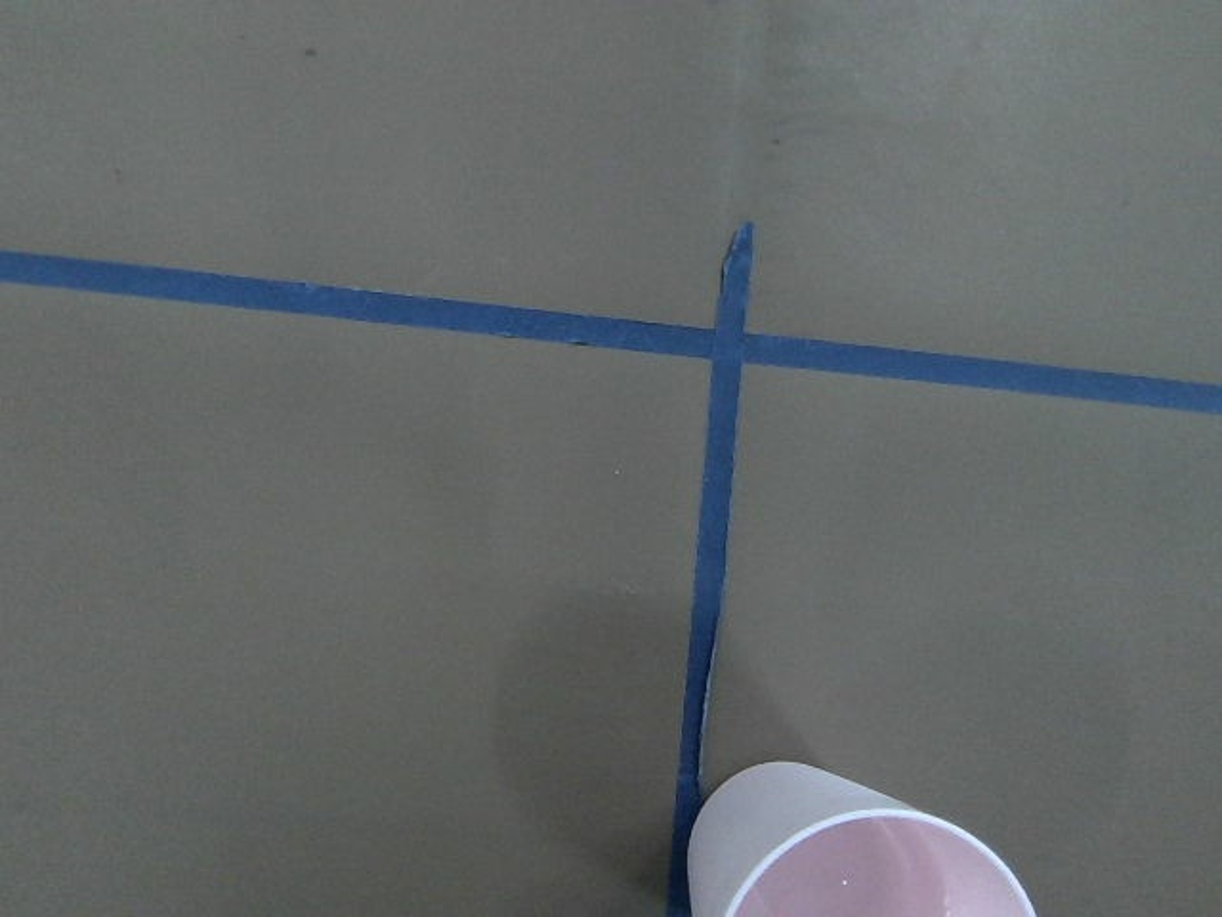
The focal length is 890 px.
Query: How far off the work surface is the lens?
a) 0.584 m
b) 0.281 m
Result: b) 0.281 m
